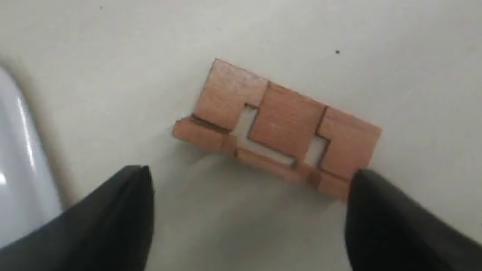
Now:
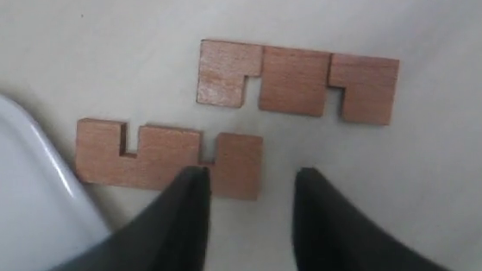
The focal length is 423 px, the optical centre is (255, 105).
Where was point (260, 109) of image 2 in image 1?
[249, 138]
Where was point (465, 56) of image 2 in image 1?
[435, 138]
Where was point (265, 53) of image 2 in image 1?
[269, 88]
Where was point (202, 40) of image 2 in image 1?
[215, 59]
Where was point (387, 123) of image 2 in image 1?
hidden
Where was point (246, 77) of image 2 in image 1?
[245, 104]
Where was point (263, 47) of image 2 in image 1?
[269, 82]
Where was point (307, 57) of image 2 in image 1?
[304, 102]
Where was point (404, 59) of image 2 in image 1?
[385, 128]
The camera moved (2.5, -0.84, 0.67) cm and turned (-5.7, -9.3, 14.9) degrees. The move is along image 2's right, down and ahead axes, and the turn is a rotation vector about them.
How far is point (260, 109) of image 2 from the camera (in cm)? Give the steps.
Match in image 1: (249, 138)
Lens distortion: small
Without the rotation = (249, 138) rotated by (5.7, 9.3, -14.9) degrees = (321, 88)
Parallax in x = 321 - 260 = 61 px
Pixels from centre = 321 - 255 = 66 px
Depth = (focal length * move right - pixels from centre * move ahead) / parallax = (423 * 2.5 - 66 * 0.67) / 61 = (1057.5 - 44.22) / 61 = 1013.28 / 61 = 16.6 cm
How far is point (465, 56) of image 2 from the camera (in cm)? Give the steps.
Match in image 1: (435, 138)
Lens distortion: small
Without the rotation = (435, 138) rotated by (5.7, 9.3, -14.9) degrees = (520, 36)
Parallax in x = 520 - 465 = 55 px
Pixels from centre = 520 - 255 = 265 px
Depth = (focal length * move right - pixels from centre * move ahead) / parallax = (423 * 2.5 - 265 * 0.67) / 55 = (1057.5 - 177.55) / 55 = 879.95 / 55 = 16.0 cm
